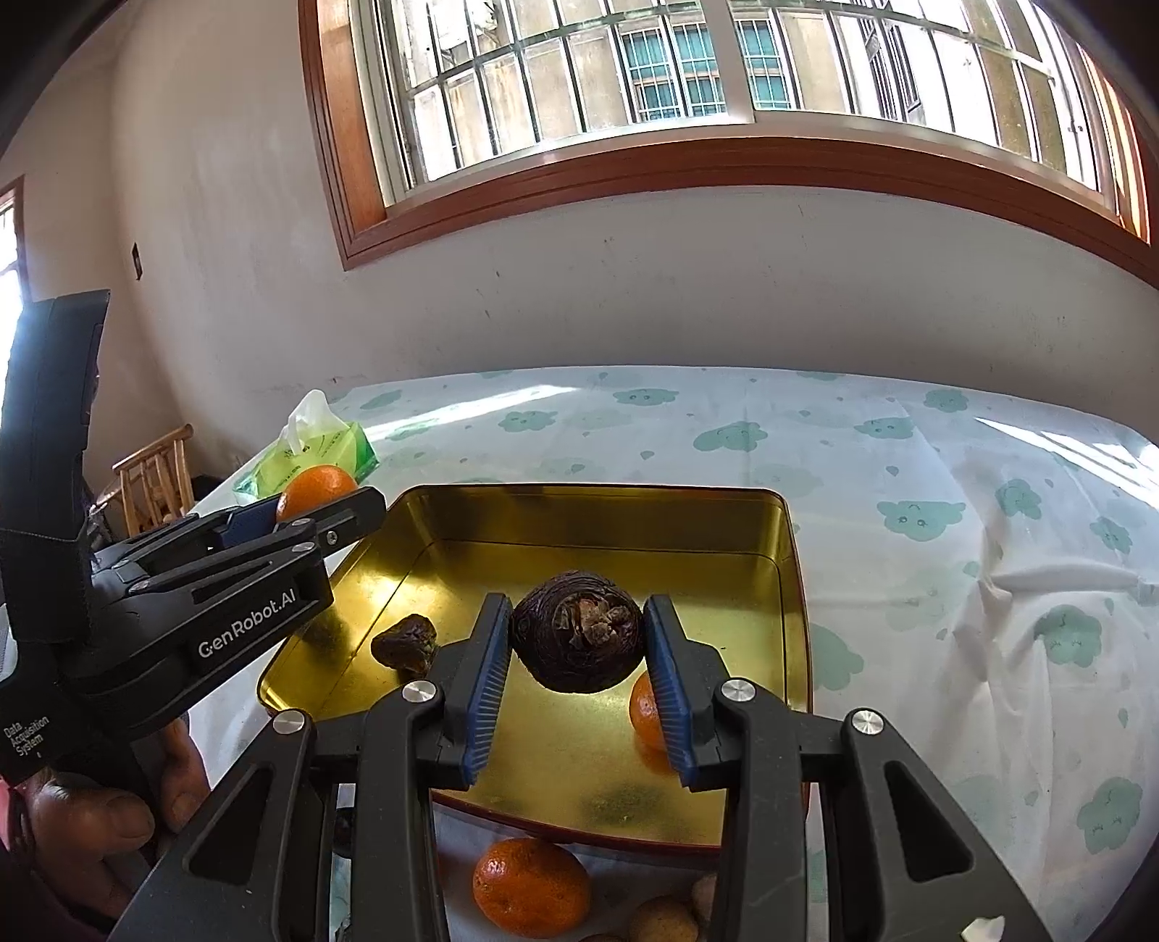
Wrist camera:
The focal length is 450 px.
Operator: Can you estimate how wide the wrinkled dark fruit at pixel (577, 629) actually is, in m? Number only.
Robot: 0.033
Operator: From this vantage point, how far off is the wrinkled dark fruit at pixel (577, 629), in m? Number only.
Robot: 0.105
